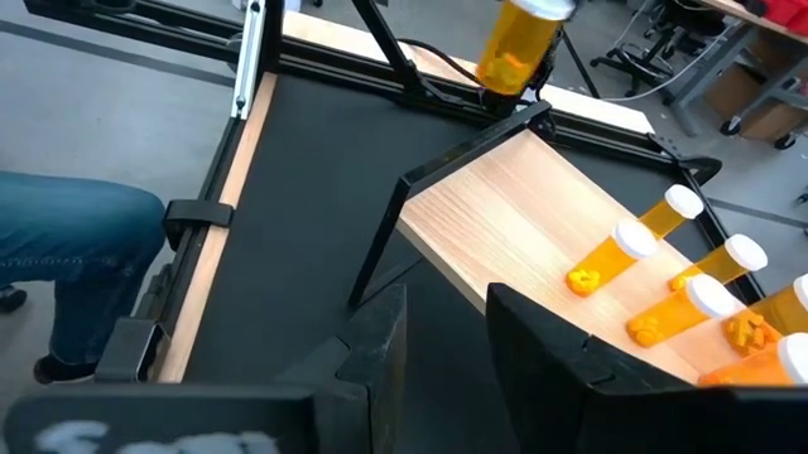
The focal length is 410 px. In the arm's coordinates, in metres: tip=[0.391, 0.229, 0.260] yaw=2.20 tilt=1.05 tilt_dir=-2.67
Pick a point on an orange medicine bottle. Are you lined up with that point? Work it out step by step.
Orange medicine bottle: pixel (509, 48)
Where the gripper would land if lowered vertically: below the picture
Offset right in the picture ≈ 0.070 m
Offset up in the picture ≈ 0.216 m
Picture right, in the arm's axes = (cos(yaw), sin(yaw)) = (cos(2.20), sin(2.20)) = (-0.589, 0.808)
Picture up, in the arm's axes = (-sin(yaw), cos(yaw)) = (-0.808, -0.589)
Move = offset right × picture right + offset up × picture up = 0.070 × (-0.589, 0.808) + 0.216 × (-0.808, -0.589) = (-0.216, -0.071) m
Goal = tip + move = (0.391, 0.229) + (-0.216, -0.071) = (0.175, 0.158) m
Length of the move = √((-0.216)² + (-0.071)²) = 0.227 m
Lined up (within 0.02 m)? 0.227 ≥ 0.02, so no
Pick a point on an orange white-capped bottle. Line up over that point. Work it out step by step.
Orange white-capped bottle: pixel (629, 245)
Where the gripper would land if lowered vertically: below the picture
Offset right in the picture ≈ 0.152 m
Offset up in the picture ≈ 0.096 m
Picture right, in the arm's axes = (cos(yaw), sin(yaw)) = (cos(2.20), sin(2.20)) = (-0.589, 0.808)
Picture up, in the arm's axes = (-sin(yaw), cos(yaw)) = (-0.808, -0.589)
Move = offset right × picture right + offset up × picture up = 0.152 × (-0.589, 0.808) + 0.096 × (-0.808, -0.589) = (-0.167, 0.066) m
Goal = tip + move = (0.391, 0.229) + (-0.167, 0.066) = (0.224, 0.295) m
Length of the move = √((-0.167)² + 0.066²) = 0.180 m
Lined up before the move (within 0.02 m)? 0.180 ≥ 0.02, so no
